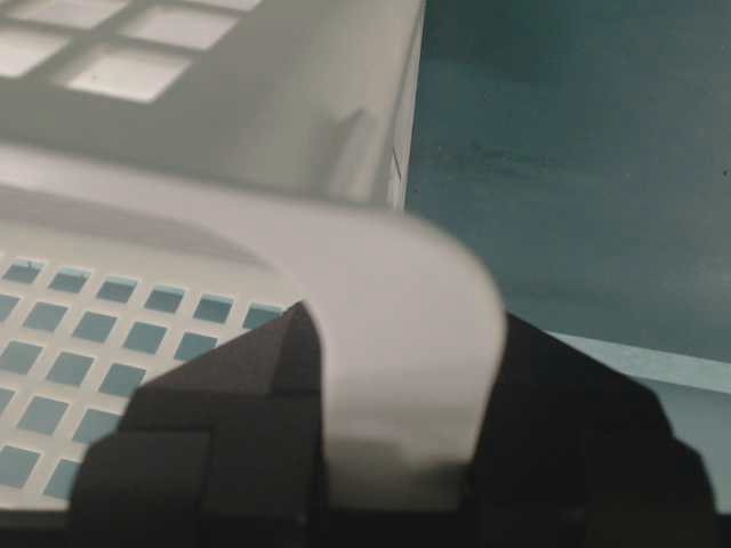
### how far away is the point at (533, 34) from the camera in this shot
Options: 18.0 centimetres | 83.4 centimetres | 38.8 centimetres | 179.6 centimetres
18.0 centimetres

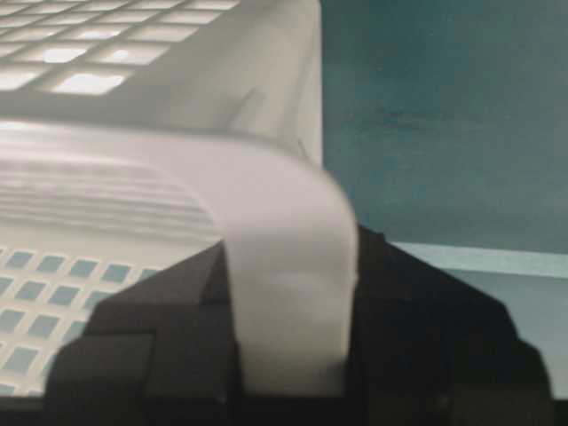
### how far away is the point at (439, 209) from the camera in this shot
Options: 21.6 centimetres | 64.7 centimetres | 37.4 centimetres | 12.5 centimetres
21.6 centimetres

